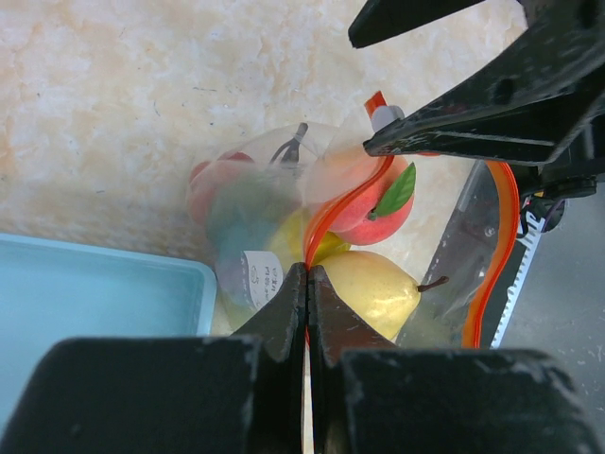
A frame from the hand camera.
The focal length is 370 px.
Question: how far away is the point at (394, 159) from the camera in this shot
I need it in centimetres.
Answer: 21.4

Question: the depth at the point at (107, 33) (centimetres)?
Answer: 38.0

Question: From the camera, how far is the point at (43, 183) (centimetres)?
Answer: 35.3

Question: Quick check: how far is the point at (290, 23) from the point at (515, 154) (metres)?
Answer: 0.366

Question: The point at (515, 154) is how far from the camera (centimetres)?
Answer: 15.6

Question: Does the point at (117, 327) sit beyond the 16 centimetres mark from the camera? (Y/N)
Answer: Y.

